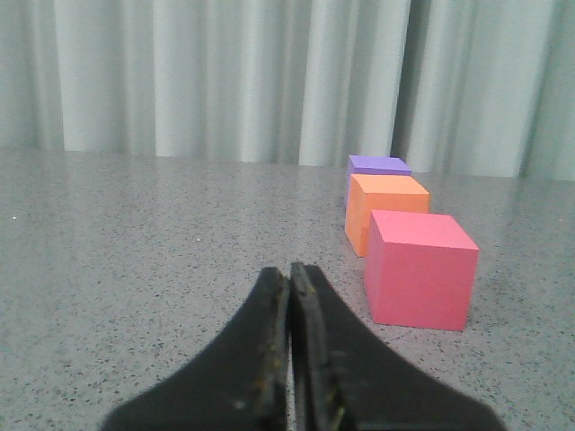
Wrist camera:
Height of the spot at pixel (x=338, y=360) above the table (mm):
123
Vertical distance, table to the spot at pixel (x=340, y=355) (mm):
122
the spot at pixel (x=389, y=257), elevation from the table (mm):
50
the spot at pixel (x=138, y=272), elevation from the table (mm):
0
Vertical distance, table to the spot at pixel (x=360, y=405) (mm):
126
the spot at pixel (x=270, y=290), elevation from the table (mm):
117
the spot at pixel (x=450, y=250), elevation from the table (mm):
58
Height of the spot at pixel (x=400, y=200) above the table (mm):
55
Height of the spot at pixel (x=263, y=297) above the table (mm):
117
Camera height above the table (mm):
170
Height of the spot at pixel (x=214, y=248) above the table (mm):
0
